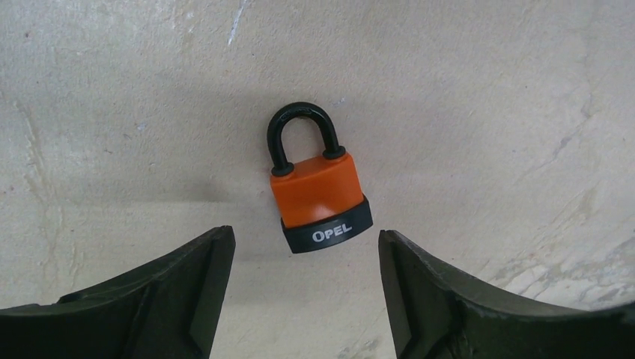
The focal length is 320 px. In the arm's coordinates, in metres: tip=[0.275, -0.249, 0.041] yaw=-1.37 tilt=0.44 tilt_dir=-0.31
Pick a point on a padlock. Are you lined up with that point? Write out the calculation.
Padlock: at (320, 198)
Where the gripper would land: (301, 222)
Gap right in the image ≈ 0.009 m
Gap up in the image ≈ 0.011 m
Image right, in the arm's axes = (cos(yaw), sin(yaw)) = (cos(-1.37), sin(-1.37)) = (0.199, -0.980)
Image up, in the arm's axes = (-sin(yaw), cos(yaw)) = (0.980, 0.199)
Move = gap right × image right + gap up × image up = 0.009 × (0.199, -0.980) + 0.011 × (0.980, 0.199) = (0.013, -0.007) m
Goal = tip + move = (0.275, -0.249) + (0.013, -0.007) = (0.288, -0.256) m
Distance to move = √(0.013² + (-0.007)²) = 0.015 m
Lined up (within 0.02 m)? 0.015 < 0.02, so yes
